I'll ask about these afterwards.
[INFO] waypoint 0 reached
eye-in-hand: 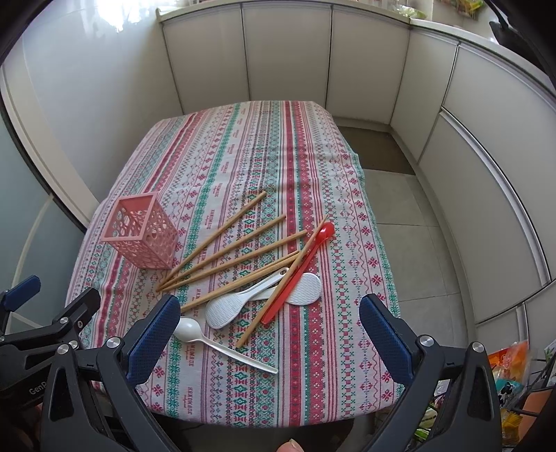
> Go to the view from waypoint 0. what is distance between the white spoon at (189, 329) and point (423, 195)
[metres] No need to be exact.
1.02 metres
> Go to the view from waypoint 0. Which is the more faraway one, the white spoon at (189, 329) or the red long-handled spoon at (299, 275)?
the red long-handled spoon
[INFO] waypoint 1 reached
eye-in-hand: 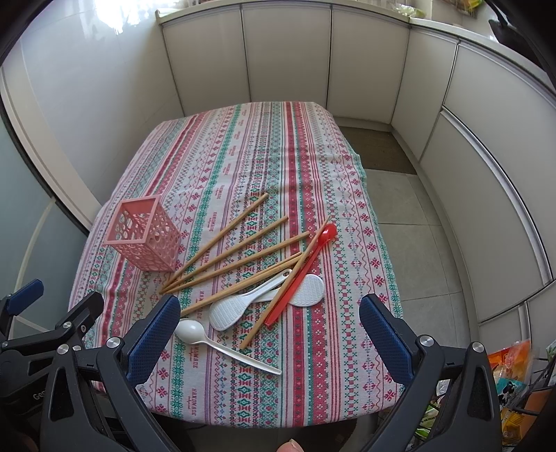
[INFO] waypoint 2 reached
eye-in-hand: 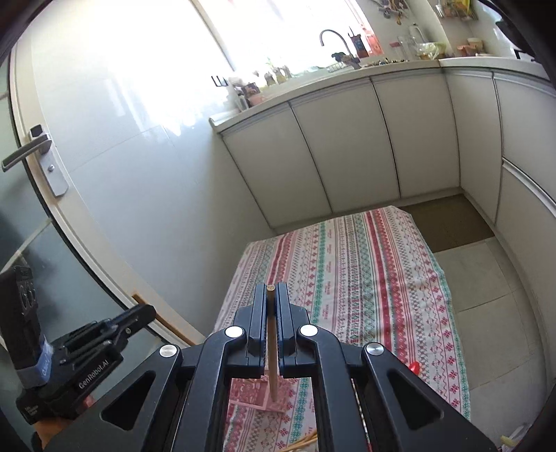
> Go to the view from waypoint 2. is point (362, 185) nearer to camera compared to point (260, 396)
no
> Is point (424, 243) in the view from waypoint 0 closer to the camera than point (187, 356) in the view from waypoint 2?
no
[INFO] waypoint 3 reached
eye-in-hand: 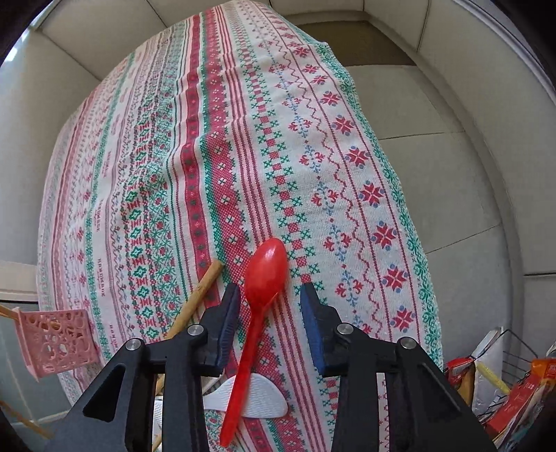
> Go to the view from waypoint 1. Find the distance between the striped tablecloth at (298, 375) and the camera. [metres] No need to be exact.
0.22 metres
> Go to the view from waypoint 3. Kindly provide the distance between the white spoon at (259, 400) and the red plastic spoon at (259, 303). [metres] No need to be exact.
0.08 metres
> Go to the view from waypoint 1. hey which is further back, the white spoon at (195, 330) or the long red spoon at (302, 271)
the long red spoon
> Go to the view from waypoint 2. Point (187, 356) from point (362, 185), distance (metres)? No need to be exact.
1.11 metres
